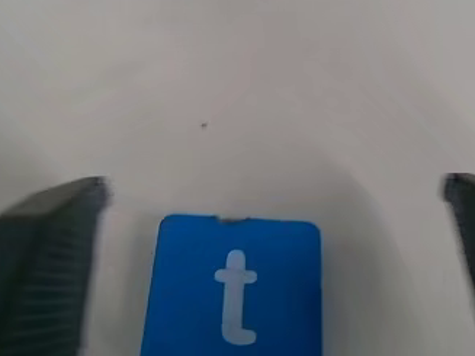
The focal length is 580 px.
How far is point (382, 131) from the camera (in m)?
0.130
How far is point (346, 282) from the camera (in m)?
0.110
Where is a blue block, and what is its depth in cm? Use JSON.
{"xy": [233, 327], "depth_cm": 10.2}
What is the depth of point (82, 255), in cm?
9.1
